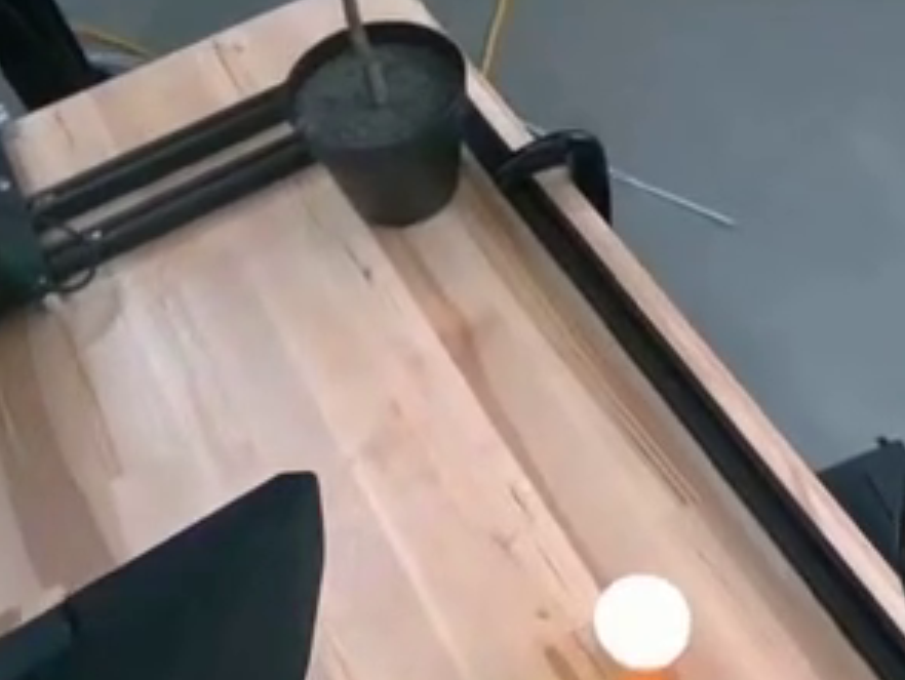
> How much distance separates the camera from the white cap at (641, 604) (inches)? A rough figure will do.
The depth is 19 inches.
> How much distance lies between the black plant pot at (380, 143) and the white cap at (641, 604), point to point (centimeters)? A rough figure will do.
Looks like 32 centimeters.
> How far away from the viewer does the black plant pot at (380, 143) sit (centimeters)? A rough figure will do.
Approximately 62 centimeters.
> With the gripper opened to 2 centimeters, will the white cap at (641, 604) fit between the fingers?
No
